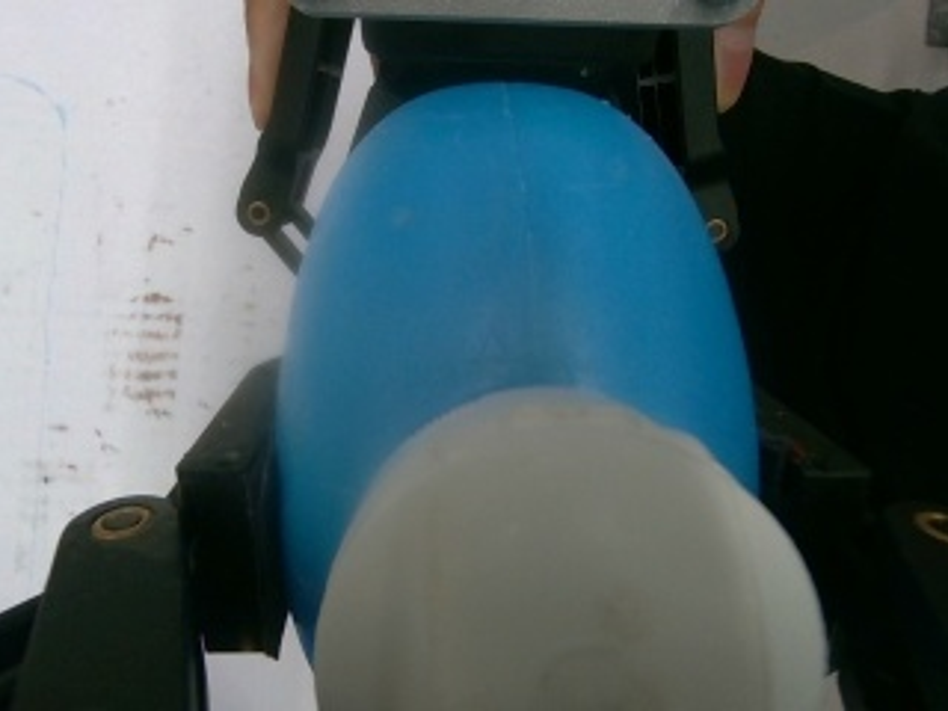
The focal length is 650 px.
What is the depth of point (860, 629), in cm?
7.0
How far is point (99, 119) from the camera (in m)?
0.370
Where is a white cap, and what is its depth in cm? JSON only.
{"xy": [567, 573], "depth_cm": 5.4}
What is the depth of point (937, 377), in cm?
39.1
